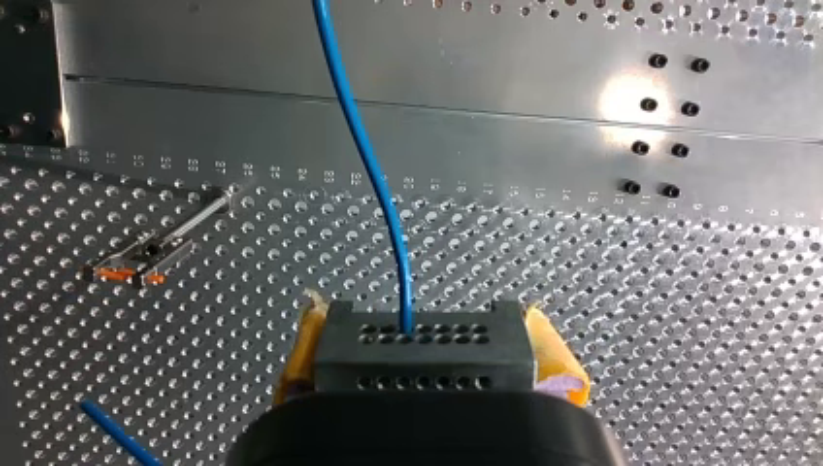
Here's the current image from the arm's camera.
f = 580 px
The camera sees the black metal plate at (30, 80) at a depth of 408 millimeters.
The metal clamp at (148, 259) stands 160 millimeters high.
